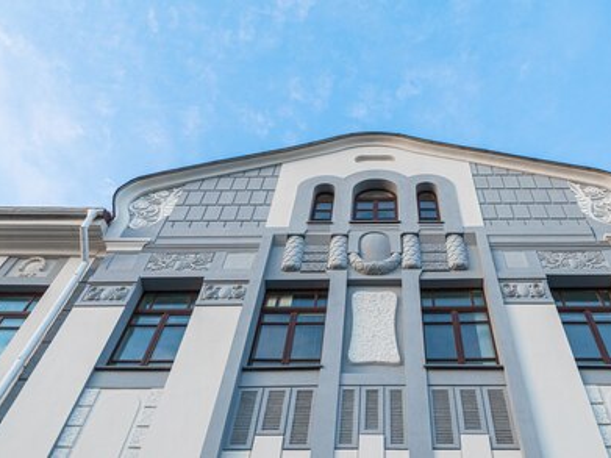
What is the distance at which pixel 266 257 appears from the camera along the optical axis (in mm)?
10858

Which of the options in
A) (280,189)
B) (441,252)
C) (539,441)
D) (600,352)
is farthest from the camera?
(280,189)

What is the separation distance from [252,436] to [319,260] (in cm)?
361

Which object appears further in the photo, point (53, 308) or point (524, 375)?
point (53, 308)

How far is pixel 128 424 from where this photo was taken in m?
8.28

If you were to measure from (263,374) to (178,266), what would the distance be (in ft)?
9.81

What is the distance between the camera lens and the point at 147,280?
10.8m

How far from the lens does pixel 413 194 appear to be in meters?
12.2

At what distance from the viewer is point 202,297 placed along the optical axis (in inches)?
401

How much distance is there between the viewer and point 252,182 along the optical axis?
516 inches

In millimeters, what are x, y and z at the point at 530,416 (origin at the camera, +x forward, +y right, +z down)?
(7672, 2737, 2284)

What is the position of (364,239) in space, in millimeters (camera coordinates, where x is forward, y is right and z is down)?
(11039, 1023, 187)

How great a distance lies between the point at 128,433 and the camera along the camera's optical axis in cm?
815

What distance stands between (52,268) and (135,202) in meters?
2.06

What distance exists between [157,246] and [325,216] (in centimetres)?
309

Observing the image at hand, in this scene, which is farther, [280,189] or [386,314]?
[280,189]

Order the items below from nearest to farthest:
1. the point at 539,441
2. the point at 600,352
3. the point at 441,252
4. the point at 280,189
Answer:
the point at 539,441 → the point at 600,352 → the point at 441,252 → the point at 280,189

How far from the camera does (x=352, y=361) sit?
8.90 metres

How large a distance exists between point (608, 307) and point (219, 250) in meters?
6.43

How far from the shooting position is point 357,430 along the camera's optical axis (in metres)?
7.84

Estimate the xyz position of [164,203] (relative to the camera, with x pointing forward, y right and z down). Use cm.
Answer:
(1269, -268, -48)

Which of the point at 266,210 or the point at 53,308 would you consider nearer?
the point at 53,308

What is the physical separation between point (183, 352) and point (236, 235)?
2889mm
